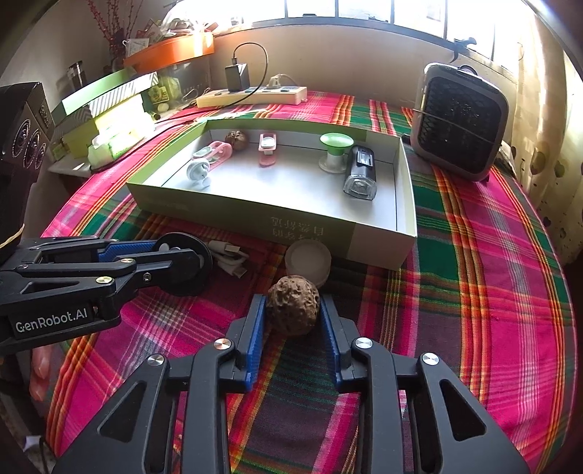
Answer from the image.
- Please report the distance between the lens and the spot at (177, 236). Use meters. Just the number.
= 0.136
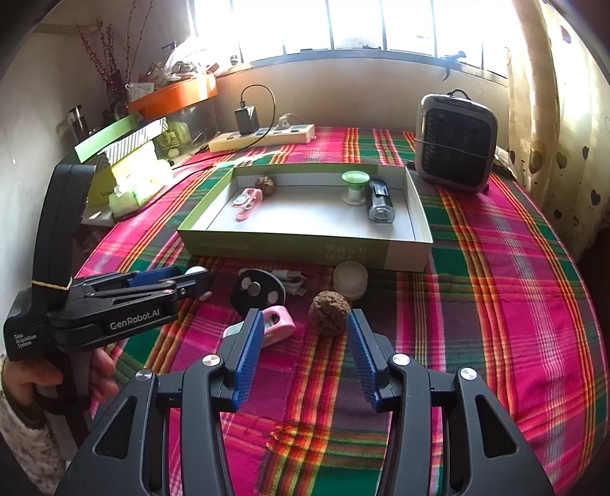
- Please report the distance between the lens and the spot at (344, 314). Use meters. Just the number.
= 0.148
